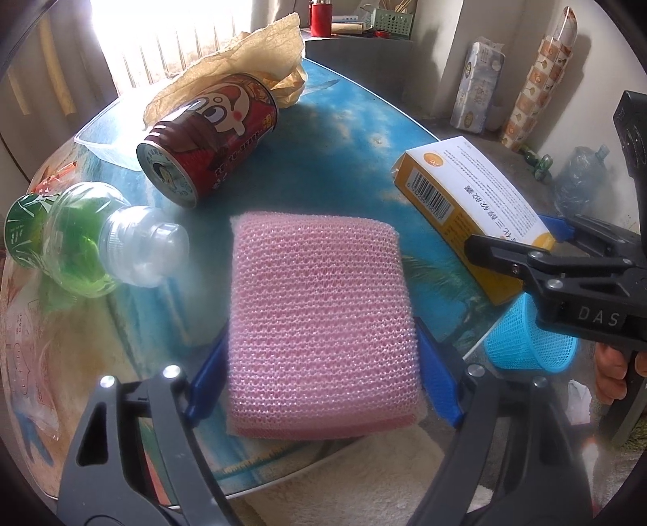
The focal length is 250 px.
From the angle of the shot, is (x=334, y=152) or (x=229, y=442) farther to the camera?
(x=334, y=152)

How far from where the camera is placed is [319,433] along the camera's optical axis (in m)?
0.08

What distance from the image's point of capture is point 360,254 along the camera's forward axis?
0.11 metres

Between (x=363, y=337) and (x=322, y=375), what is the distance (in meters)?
0.02

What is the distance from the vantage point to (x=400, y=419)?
0.272 ft

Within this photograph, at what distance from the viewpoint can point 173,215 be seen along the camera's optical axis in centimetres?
16.3

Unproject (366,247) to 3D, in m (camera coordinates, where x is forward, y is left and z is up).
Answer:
(0.115, -0.020, 0.005)

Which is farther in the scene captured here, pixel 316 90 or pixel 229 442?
pixel 316 90

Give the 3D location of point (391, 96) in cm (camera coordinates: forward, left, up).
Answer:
(102.4, -33.2, 80.6)

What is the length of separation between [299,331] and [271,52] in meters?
0.18

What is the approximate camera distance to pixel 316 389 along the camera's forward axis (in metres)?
0.09

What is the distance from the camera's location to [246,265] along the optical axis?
4.25 inches

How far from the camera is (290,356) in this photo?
91 millimetres

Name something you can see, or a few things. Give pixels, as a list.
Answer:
- pink knitted-mesh scouring sponge [320, 320]
- clear green-tinted plastic bottle [89, 239]

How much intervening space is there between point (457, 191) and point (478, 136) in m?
1.35

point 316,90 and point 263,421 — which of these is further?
point 316,90

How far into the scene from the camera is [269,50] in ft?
0.41
